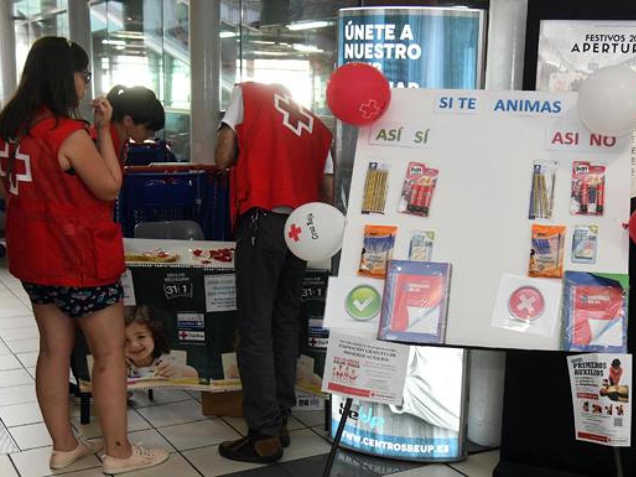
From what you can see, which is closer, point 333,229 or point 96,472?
point 333,229

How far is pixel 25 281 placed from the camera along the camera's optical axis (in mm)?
2765

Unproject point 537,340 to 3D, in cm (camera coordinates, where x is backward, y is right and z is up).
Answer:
(-220, 62, -29)

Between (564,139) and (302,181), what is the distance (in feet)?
3.54

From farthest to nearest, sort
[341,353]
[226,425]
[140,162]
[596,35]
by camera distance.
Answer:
[140,162]
[226,425]
[596,35]
[341,353]

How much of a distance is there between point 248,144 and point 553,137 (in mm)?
1174

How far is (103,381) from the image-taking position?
9.56ft

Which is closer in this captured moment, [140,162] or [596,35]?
[596,35]

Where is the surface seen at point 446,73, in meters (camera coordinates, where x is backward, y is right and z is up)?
(-2.85, 0.47, 0.61)

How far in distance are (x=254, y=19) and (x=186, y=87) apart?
1576mm

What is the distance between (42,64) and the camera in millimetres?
2605

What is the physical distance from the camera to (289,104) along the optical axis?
3.01 metres

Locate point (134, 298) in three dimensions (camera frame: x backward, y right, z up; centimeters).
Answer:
(-334, -78, -25)

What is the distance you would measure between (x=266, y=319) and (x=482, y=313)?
1073mm

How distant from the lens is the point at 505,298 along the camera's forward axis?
2238 mm

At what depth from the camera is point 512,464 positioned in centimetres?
305

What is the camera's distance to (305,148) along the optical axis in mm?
3022

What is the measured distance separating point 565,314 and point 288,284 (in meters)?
1.29

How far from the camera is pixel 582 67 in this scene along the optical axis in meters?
2.75

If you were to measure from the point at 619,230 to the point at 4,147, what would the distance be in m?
2.01

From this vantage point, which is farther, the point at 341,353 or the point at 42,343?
the point at 42,343

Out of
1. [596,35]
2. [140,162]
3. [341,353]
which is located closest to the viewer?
[341,353]

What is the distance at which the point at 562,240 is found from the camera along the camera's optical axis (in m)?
2.24
